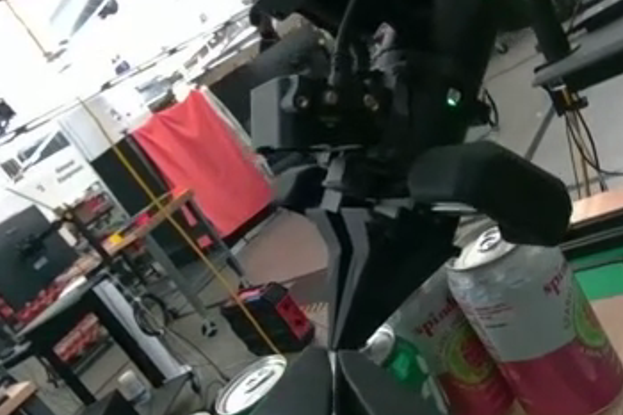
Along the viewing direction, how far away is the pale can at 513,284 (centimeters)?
30.4

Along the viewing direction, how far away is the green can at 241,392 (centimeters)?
35.8

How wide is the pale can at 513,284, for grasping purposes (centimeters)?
6.1

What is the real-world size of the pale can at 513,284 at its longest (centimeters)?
12.0

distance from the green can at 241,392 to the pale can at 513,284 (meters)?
0.171

